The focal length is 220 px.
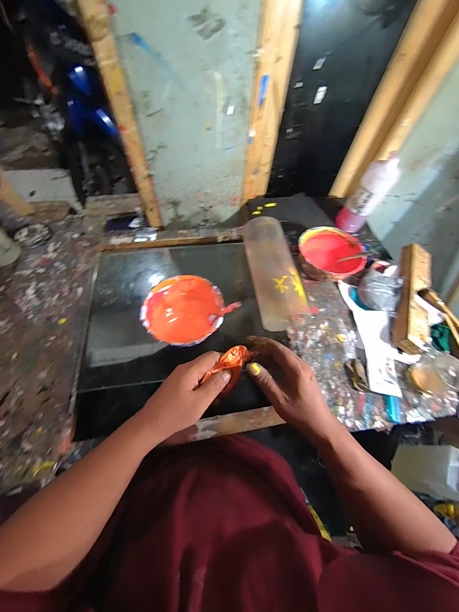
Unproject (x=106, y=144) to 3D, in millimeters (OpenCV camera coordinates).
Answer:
(-771, -1011, 1408)

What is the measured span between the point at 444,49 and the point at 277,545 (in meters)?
1.032

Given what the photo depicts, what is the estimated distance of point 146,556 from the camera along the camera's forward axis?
257 mm

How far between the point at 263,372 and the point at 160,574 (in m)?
0.238

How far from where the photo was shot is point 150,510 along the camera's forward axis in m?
0.332

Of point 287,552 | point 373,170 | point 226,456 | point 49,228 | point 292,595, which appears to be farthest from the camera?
point 49,228

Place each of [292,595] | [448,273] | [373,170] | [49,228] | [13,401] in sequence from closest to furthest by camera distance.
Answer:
[292,595], [13,401], [373,170], [49,228], [448,273]

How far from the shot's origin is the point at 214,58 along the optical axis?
49.1 cm

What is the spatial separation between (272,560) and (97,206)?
114.3 cm

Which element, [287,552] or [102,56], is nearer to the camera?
[287,552]

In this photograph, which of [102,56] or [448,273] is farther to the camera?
[448,273]

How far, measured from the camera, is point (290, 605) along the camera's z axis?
19.1 cm

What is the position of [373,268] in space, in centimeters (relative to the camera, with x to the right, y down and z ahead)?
(42.2, -10.9, 66.0)

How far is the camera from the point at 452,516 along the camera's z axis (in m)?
0.565

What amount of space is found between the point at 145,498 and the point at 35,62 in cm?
252.2

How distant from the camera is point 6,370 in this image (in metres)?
0.497

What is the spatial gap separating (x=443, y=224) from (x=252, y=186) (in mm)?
701

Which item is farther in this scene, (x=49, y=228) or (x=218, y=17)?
(x=49, y=228)

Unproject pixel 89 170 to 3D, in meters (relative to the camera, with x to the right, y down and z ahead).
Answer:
(-0.876, -0.844, 1.404)

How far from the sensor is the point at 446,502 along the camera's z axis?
59.4cm

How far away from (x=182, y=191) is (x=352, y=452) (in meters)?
0.790

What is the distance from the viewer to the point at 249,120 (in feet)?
1.973

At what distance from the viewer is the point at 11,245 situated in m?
0.625
